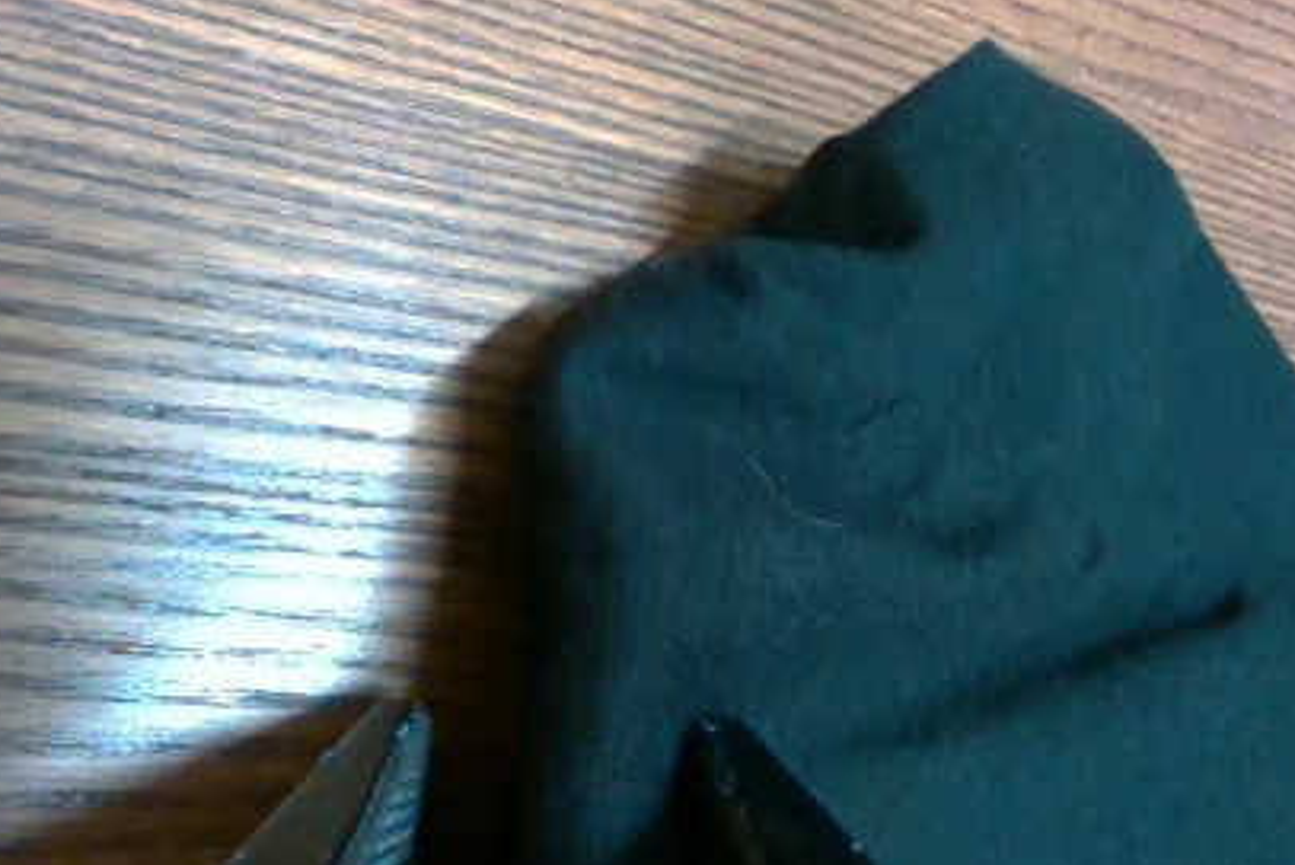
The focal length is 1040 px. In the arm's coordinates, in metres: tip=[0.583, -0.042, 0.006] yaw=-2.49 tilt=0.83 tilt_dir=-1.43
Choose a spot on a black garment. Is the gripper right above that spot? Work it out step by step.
Black garment: pixel (977, 528)
Where the gripper would land: (521, 748)
Offset right in the image ≈ 0.066 m
Offset up in the image ≈ 0.025 m
Image right, in the arm's axes = (cos(yaw), sin(yaw)) = (cos(-2.49), sin(-2.49)) = (-0.795, -0.606)
Image up, in the arm's axes = (-sin(yaw), cos(yaw)) = (0.606, -0.795)
Move = offset right × image right + offset up × image up = 0.066 × (-0.795, -0.606) + 0.025 × (0.606, -0.795) = (-0.037, -0.060) m
Goal = tip + move = (0.583, -0.042) + (-0.037, -0.060) = (0.546, -0.102) m
Distance to move = √((-0.037)² + (-0.060)²) = 0.070 m
Lined up (within 0.02 m)? 0.070 ≥ 0.02, so no
